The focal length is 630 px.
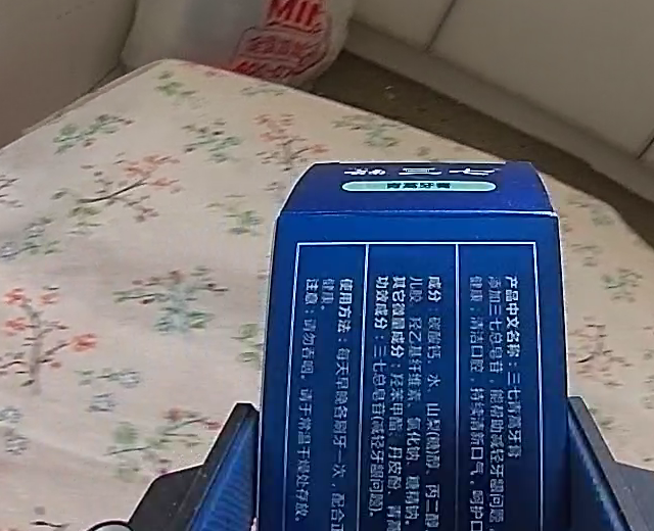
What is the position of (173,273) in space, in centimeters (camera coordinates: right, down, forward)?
(-8.4, 0.4, 33.7)

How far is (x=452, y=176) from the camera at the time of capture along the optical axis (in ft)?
0.444

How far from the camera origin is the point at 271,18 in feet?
2.465

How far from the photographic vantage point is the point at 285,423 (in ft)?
0.374

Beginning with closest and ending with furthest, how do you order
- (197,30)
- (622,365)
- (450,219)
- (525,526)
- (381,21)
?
(525,526) → (450,219) → (622,365) → (197,30) → (381,21)

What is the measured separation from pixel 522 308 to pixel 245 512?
0.204 ft

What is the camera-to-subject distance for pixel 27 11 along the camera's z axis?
54.3 cm

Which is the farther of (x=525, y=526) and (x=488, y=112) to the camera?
(x=488, y=112)

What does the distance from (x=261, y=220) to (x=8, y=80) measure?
0.384m

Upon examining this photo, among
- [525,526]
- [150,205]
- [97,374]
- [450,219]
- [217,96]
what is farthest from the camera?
[217,96]

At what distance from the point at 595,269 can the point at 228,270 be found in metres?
0.282

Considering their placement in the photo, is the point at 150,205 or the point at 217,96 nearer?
the point at 150,205

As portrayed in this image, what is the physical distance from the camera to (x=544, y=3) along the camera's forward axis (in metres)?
0.841

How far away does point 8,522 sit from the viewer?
0.750 ft

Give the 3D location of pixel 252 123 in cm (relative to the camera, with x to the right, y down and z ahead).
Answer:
(-5.4, -10.0, 43.8)

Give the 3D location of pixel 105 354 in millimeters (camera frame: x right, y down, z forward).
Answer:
(-110, 43, 295)

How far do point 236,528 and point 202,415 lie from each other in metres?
0.197

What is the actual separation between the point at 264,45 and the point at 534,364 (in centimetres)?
74.0

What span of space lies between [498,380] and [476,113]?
97.8 cm

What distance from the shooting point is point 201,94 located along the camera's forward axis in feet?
1.446

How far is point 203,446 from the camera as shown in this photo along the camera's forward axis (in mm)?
282

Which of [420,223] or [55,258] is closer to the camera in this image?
[420,223]

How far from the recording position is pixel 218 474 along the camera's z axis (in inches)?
3.90
